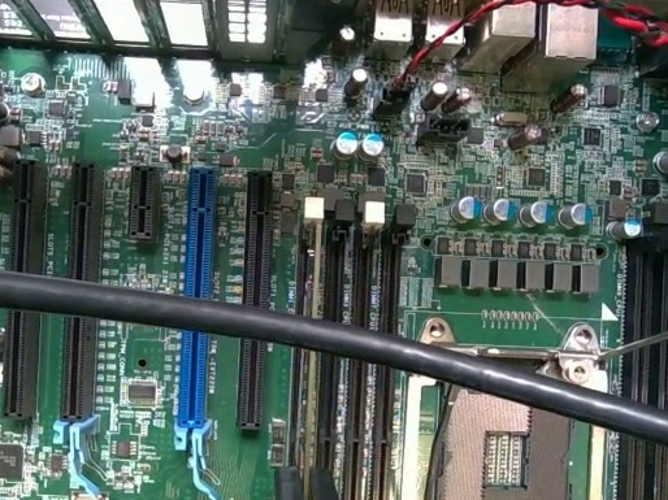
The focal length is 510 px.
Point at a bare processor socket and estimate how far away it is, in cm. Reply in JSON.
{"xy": [512, 453], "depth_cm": 19.0}
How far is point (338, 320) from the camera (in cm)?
18.6
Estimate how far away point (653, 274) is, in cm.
19.1
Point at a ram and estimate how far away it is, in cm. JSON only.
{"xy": [302, 364], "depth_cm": 18.8}
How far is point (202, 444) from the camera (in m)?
0.17
